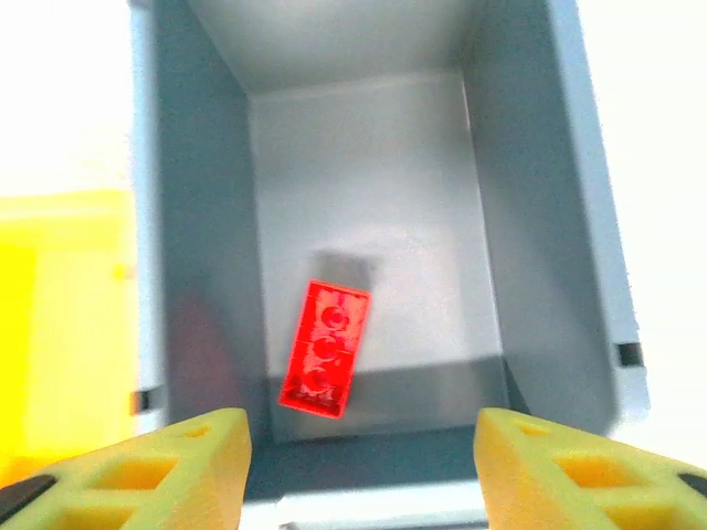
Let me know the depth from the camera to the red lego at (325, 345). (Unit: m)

It's roughly 0.218 m from the lens.

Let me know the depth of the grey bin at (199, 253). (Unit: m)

It's roughly 0.166 m from the lens.

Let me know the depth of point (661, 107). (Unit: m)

It's roughly 0.247 m from the lens.

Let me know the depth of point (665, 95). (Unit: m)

It's roughly 0.247 m from the lens.

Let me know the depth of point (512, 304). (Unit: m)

It's roughly 0.210 m from the lens.

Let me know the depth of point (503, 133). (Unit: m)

It's roughly 0.196 m from the lens.

